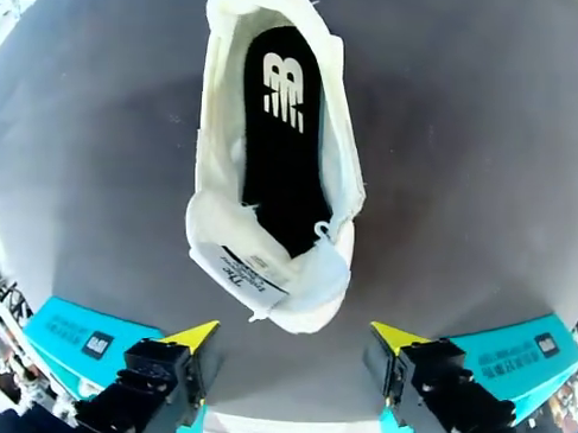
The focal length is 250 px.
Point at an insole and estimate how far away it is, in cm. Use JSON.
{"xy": [283, 78], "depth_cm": 15.2}
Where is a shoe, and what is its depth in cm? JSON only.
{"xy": [275, 203], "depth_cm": 19.2}
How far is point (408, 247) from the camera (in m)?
0.246
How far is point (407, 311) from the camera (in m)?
0.286
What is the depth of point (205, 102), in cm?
12.2
